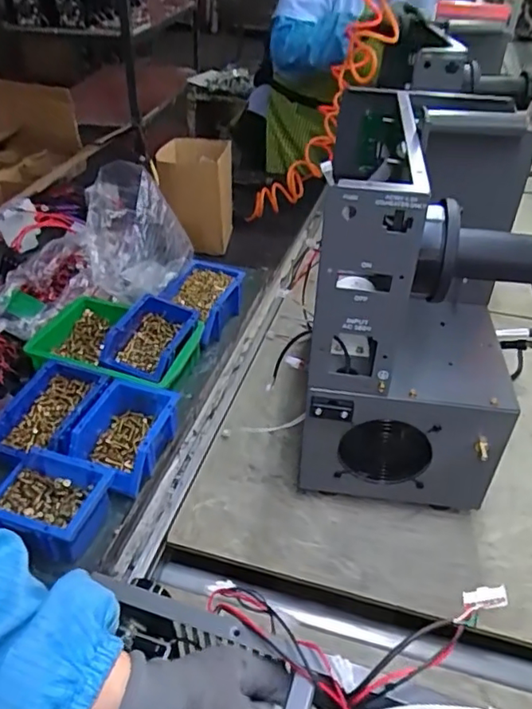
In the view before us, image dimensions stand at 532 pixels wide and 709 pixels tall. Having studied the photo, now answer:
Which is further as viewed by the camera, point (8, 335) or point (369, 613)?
point (8, 335)

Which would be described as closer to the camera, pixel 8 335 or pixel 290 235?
pixel 8 335

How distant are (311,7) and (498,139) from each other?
0.91m

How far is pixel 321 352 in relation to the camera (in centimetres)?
63.1

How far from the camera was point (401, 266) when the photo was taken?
0.55 meters

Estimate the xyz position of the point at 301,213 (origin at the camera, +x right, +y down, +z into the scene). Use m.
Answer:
(0.086, -0.340, 1.374)

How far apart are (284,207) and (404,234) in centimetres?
89.4

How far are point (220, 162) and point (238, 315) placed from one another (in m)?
0.34

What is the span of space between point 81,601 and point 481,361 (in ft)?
1.85

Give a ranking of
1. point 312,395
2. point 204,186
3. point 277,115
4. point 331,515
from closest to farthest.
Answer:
point 312,395 → point 331,515 → point 204,186 → point 277,115

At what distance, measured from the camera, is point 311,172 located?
4.567 feet

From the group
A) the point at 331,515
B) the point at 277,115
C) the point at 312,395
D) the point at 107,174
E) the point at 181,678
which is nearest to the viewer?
the point at 181,678

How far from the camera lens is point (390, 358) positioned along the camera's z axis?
618 millimetres

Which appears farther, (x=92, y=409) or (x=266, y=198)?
(x=266, y=198)

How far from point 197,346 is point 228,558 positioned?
0.37 metres

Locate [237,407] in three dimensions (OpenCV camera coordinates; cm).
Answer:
(-4.6, 8.7, 93.2)

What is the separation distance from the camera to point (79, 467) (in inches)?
28.41

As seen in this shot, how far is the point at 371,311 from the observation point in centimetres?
58.4

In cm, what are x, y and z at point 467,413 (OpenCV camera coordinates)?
(23.0, 6.7, 65.0)

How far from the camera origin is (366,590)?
68.9 centimetres

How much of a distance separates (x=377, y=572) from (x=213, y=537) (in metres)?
0.21

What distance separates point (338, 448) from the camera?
723 millimetres

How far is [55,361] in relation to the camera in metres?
0.86
